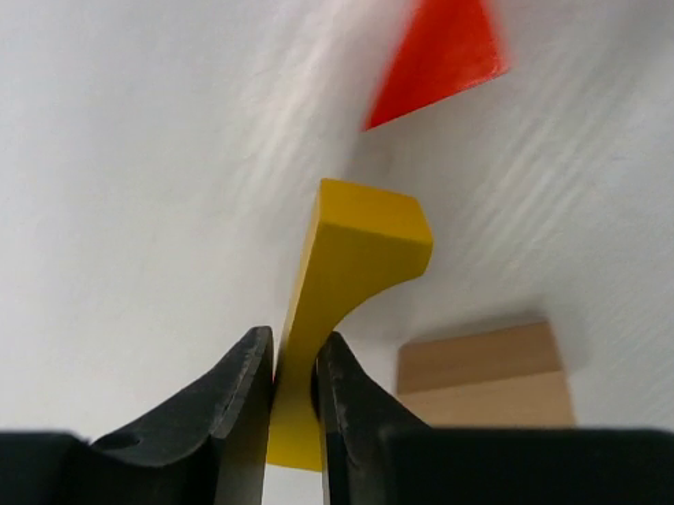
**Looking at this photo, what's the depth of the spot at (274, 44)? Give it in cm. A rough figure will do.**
about 15 cm

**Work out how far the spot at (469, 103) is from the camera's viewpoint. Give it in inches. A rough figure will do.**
about 6 in

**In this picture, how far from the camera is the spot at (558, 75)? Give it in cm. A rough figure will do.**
about 14 cm

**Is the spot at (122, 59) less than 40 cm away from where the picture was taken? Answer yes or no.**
yes

